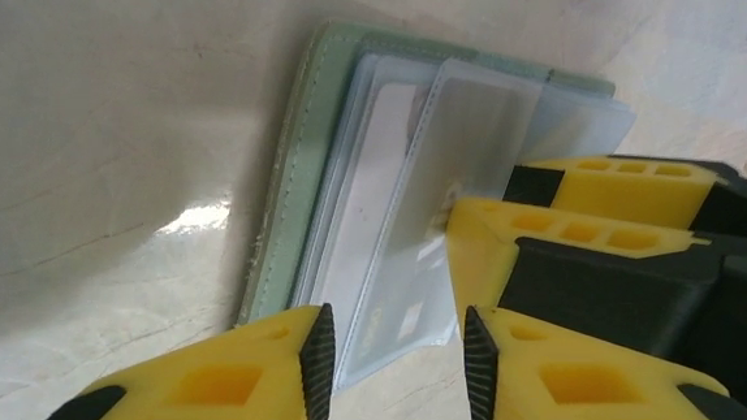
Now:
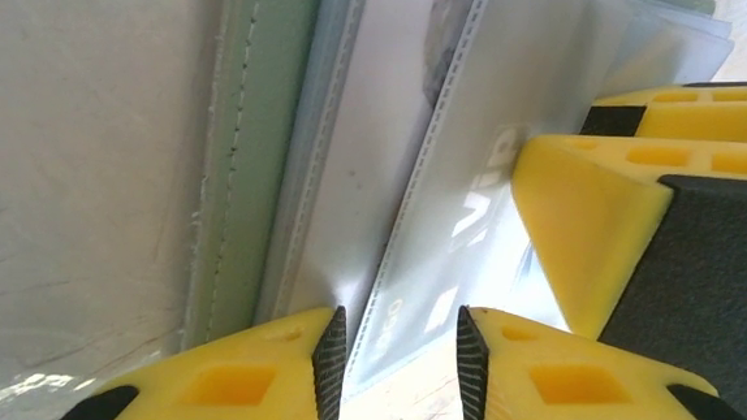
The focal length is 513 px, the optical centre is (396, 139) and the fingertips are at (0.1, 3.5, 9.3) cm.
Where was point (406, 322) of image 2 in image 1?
[385, 327]
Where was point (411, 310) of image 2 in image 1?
[388, 317]
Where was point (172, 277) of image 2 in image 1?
[229, 280]
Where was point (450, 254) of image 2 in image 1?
[416, 274]
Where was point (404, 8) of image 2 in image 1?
[396, 103]
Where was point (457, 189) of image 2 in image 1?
[419, 226]
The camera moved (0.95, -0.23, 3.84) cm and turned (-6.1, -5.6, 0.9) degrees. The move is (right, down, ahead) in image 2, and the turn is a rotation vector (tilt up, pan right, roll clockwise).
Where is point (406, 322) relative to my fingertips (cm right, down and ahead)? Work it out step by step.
In image 1: (385, 327)
Lens distortion: small
Corrected for the turn = (385, 327) rotated by (6.1, 5.6, -0.9) degrees = (437, 267)
Shift in y = 267 - 322 = -55 px
Pixels from centre = 267 - 139 = 128 px
Depth = (focal length * move down - pixels from centre * move ahead) / shift = (513 * (-0.23) - 128 * 3.84) / (-55) = (-117.99 - 491.52) / (-55) = -609.51 / (-55) = 11.1 cm
Right of the camera = (x - centre x) * depth / focal length = (406 - 396) * 11.1 / 513 = 0.2 cm
Down from the camera = (y - centre y) * depth / focal length = (322 - 139) * 11.1 / 513 = 4.0 cm
From the fingertips = (right, down, depth) - fingertips = (0.2, 4.0, 11.1) - (0.1, 3.5, 9.3) = (0.1, 0.5, 1.8) cm
Between the fingers? maybe
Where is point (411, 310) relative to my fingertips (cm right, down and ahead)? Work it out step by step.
In image 1: (388, 317)
Lens distortion: small
Corrected for the turn = (388, 317) rotated by (6.1, 5.6, -0.9) degrees = (440, 258)
Shift in y = 258 - 310 = -52 px
Pixels from centre = 258 - 139 = 119 px
Depth = (focal length * move down - pixels from centre * move ahead) / shift = (513 * (-0.23) - 119 * 3.84) / (-52) = (-117.99 - 456.96) / (-52) = -574.95 / (-52) = 11.1 cm
Right of the camera = (x - centre x) * depth / focal length = (411 - 396) * 11.1 / 513 = 0.3 cm
Down from the camera = (y - centre y) * depth / focal length = (310 - 139) * 11.1 / 513 = 3.7 cm
From the fingertips = (right, down, depth) - fingertips = (0.3, 3.7, 11.1) - (0.1, 3.5, 9.3) = (0.2, 0.2, 1.8) cm
Between the fingers? no
